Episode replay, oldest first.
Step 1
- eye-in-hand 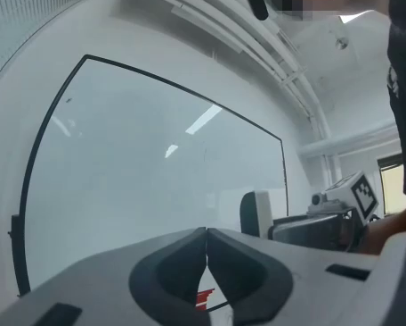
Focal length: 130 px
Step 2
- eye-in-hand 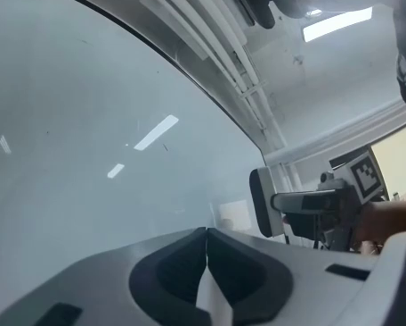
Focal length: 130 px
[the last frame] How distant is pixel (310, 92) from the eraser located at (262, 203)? ~3.020 meters
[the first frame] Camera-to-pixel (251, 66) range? ~1.669 meters
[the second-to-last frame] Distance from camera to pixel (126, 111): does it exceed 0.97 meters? no
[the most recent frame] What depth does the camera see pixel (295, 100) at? ~2.125 meters
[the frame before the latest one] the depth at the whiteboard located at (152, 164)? ~0.419 meters
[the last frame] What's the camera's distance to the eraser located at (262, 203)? ~0.189 meters
